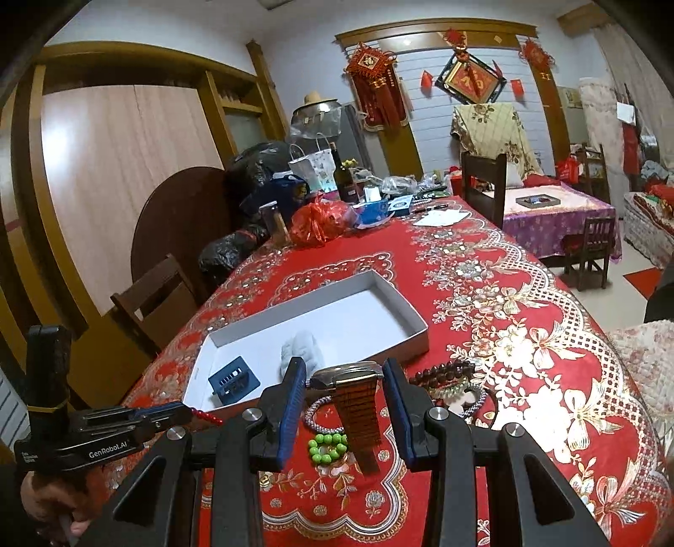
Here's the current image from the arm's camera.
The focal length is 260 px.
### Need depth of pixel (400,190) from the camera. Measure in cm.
102.2 centimeters

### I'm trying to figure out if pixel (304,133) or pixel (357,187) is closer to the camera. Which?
pixel (357,187)

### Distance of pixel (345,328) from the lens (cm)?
39.9 centimeters

